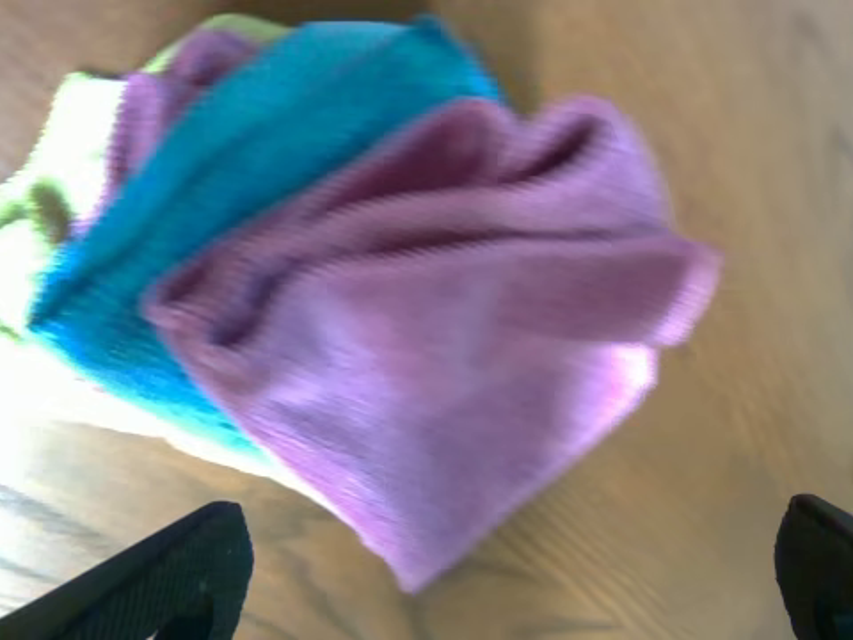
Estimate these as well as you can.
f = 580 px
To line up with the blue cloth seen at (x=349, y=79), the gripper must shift left.
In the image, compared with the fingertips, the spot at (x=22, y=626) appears lower.
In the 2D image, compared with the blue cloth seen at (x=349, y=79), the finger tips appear lower.
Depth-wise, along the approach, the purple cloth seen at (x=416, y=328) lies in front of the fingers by 6.3 centimeters.
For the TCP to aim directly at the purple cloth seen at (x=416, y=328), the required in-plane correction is 2.1 centimeters to the left and 0.5 centimeters up.
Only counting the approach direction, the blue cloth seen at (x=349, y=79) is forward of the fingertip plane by 9.6 centimeters.
